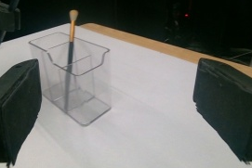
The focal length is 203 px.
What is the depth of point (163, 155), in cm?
24.1
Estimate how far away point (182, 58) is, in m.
0.491
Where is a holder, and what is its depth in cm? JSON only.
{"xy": [88, 81], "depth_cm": 26.5}
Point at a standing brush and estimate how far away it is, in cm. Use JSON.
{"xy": [72, 37], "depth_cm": 32.8}
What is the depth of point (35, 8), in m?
1.140
